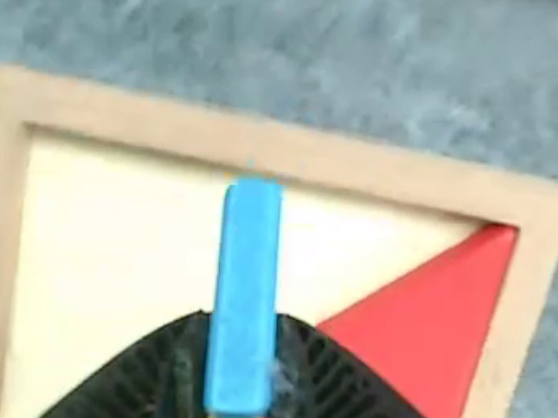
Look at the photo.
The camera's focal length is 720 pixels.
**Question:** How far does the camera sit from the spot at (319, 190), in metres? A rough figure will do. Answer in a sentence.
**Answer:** That's 0.15 m.

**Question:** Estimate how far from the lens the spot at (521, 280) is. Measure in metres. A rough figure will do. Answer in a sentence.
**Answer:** I'd say 0.15 m.

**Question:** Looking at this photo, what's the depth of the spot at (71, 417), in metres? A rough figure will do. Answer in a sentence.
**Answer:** It's roughly 0.09 m from the lens.

